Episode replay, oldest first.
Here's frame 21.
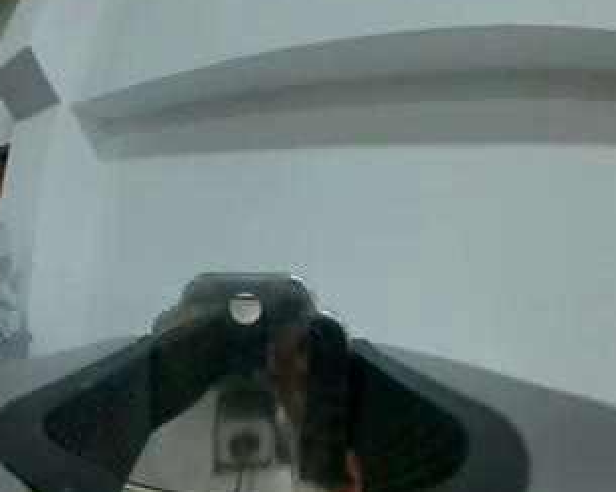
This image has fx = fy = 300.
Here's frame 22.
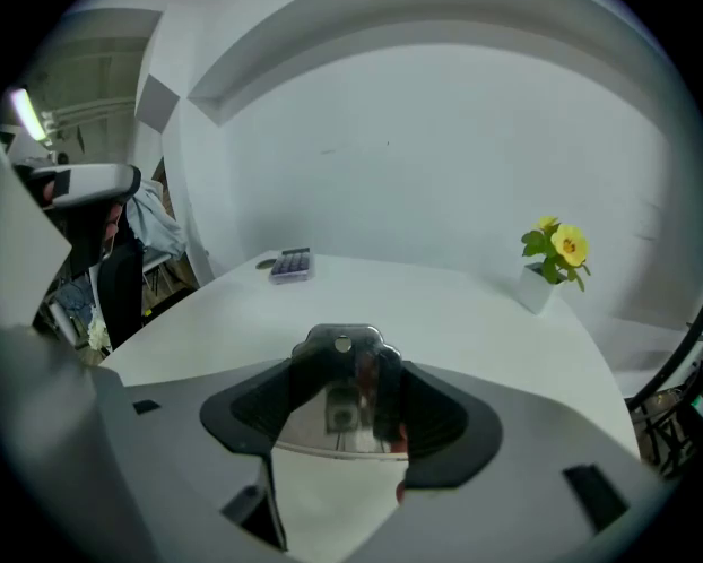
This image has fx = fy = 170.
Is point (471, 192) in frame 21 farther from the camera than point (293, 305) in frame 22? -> Yes
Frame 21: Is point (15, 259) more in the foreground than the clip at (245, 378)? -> No
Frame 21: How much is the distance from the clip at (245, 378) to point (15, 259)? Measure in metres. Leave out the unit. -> 1.123
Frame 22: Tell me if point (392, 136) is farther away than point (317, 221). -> No
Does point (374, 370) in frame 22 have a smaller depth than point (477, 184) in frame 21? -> Yes
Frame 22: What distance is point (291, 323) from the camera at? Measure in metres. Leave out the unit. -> 0.251
